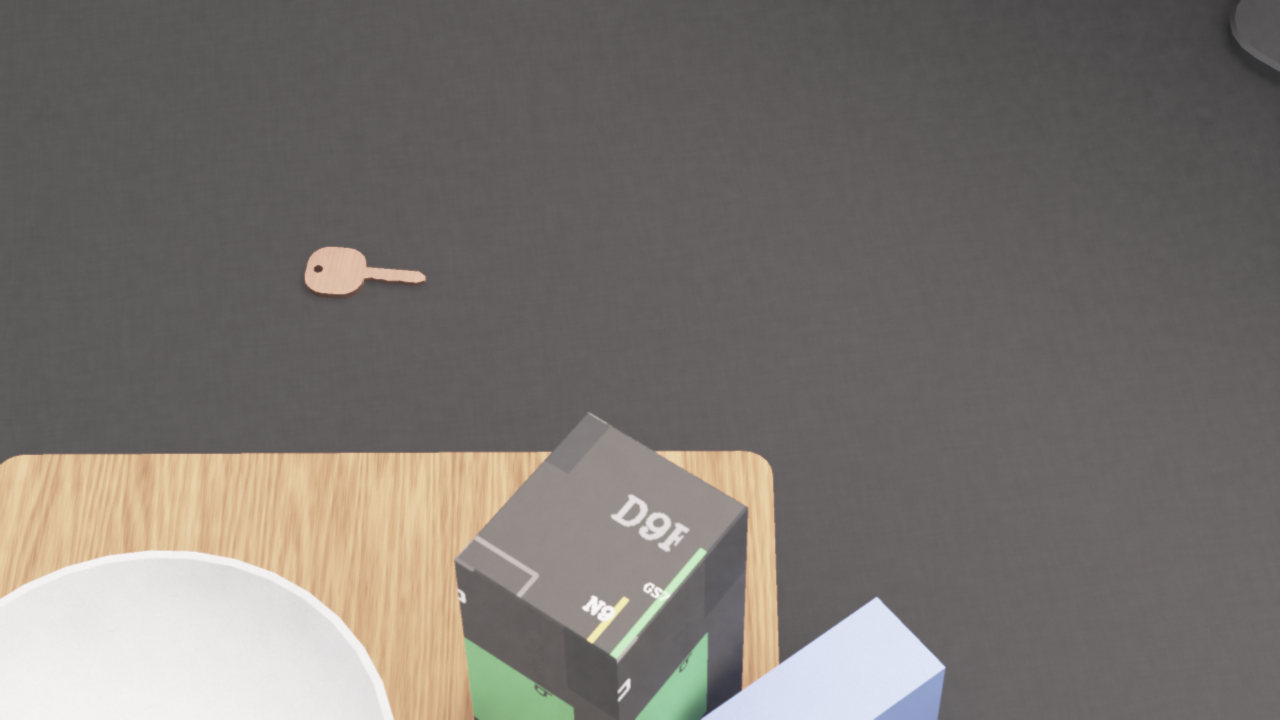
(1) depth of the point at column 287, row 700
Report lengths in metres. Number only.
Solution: 0.967
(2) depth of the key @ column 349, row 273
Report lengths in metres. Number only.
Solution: 1.097
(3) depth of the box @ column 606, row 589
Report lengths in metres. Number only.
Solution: 0.854
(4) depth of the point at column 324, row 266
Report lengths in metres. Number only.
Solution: 1.099
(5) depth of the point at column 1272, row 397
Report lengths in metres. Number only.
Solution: 1.058
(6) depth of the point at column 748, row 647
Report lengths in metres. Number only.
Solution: 0.992
